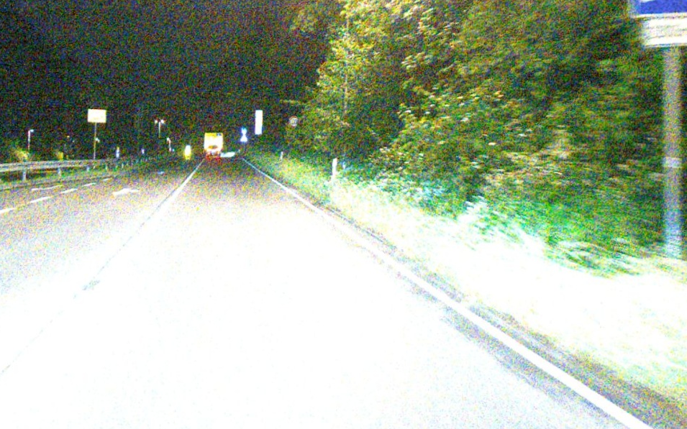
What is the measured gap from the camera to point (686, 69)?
1188 cm

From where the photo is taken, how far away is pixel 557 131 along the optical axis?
1441 cm

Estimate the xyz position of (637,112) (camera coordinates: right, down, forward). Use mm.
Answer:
(3281, -1102, 13356)

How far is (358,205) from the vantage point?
78.0ft

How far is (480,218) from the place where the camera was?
14461 mm

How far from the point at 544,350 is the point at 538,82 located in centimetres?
812

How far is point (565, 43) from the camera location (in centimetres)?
1551

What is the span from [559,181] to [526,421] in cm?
727

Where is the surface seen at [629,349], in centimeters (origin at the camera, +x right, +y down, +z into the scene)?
(191, 86, 810)

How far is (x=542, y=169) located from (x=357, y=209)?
32.8ft

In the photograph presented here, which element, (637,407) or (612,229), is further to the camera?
(612,229)

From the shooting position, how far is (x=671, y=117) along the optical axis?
44.8 feet

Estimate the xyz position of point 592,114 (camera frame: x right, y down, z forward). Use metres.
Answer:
(3.01, -1.17, 14.40)

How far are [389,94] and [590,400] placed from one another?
25.4 meters

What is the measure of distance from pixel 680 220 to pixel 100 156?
4599 centimetres

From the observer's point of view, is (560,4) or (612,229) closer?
(612,229)

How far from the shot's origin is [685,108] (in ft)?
46.0

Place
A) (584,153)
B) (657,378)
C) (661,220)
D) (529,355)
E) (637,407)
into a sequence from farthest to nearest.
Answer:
(584,153) → (661,220) → (529,355) → (657,378) → (637,407)

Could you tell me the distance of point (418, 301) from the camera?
38.0 ft

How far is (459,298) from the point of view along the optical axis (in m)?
11.9

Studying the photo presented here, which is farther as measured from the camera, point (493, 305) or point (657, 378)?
point (493, 305)

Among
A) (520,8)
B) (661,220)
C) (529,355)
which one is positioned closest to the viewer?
(529,355)

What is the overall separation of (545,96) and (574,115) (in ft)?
6.96
